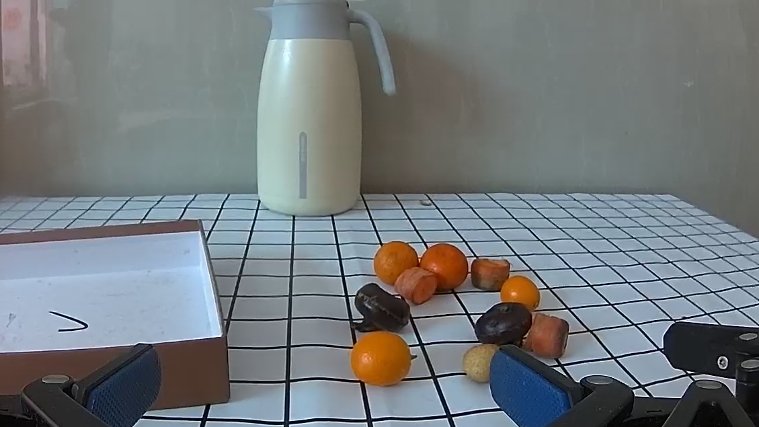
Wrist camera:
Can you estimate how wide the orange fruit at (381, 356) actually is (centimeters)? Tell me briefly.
The orange fruit at (381, 356): about 3.8 cm.
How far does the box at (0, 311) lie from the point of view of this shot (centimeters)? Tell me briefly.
Depth: 36.0 cm.
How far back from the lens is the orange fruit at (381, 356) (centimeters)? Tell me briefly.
Roughly 29.8 cm.
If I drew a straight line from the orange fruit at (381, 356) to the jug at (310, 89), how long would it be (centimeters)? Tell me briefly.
Just about 37.1 cm.
